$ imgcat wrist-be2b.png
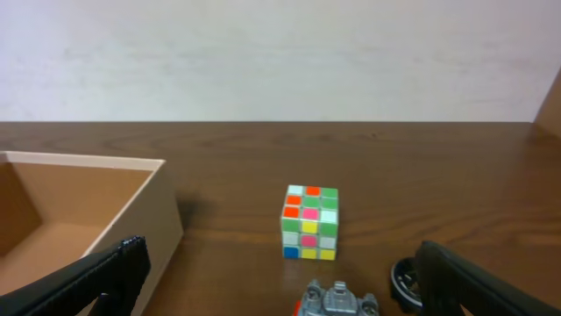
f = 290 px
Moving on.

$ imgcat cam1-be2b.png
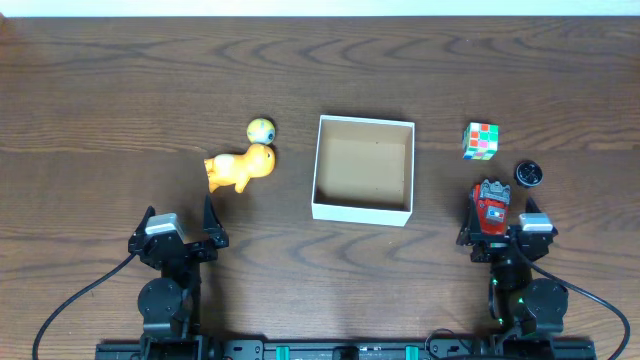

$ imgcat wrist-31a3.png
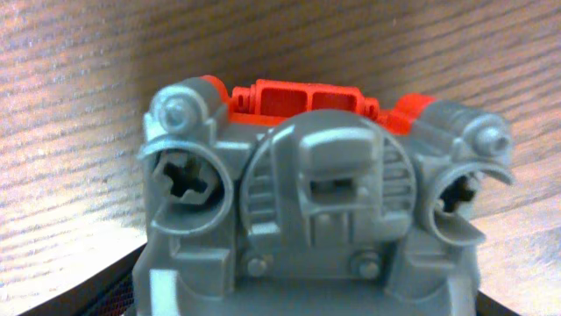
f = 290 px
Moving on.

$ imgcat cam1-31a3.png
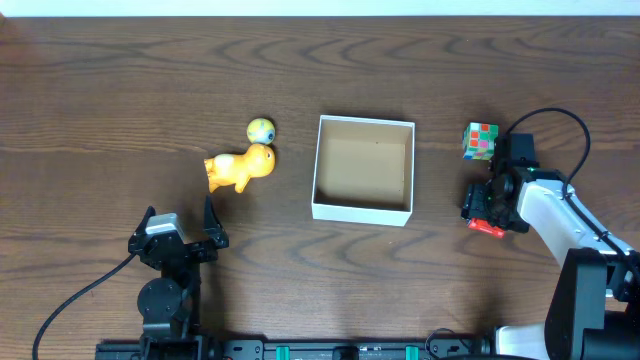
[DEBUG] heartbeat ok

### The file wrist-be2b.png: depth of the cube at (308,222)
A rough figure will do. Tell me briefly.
Depth: 0.27 m.

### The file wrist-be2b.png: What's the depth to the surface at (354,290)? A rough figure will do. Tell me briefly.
0.27 m.

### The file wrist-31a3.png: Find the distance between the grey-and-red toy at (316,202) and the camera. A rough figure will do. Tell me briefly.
Its depth is about 0.06 m.

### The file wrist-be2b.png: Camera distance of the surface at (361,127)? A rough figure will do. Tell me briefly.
0.58 m or so.

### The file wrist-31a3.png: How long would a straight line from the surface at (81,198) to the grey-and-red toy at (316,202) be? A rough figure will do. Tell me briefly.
It comes to 0.09 m.

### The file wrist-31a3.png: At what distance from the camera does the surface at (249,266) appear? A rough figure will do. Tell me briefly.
That's 0.07 m.

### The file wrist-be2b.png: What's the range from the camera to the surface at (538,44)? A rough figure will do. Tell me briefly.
Around 0.53 m.

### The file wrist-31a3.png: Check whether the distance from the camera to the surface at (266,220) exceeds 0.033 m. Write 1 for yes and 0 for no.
1

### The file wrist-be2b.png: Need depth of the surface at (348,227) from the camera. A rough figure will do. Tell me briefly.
The depth is 0.34 m.

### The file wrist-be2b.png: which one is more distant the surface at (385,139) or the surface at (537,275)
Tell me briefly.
The surface at (385,139) is the farther one.

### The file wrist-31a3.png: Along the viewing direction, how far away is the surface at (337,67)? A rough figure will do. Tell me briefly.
0.09 m or so.

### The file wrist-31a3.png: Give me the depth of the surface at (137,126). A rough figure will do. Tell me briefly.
I'd say 0.09 m.

